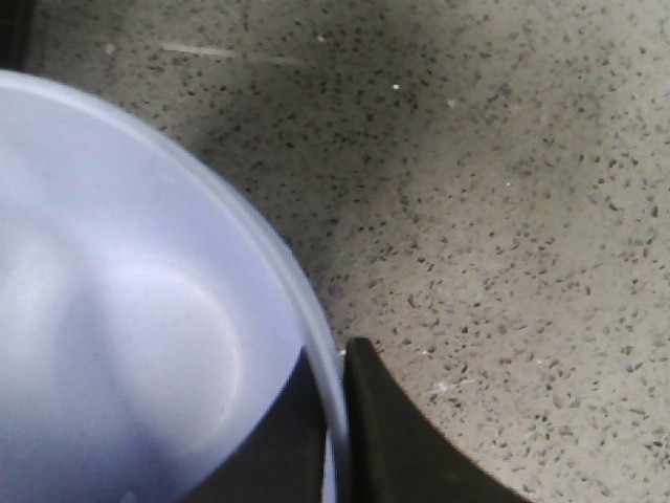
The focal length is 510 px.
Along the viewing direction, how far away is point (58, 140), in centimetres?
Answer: 12.0 centimeters
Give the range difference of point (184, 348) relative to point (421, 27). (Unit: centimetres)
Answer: -3.5 centimeters
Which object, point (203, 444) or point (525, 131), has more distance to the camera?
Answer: Point (525, 131)
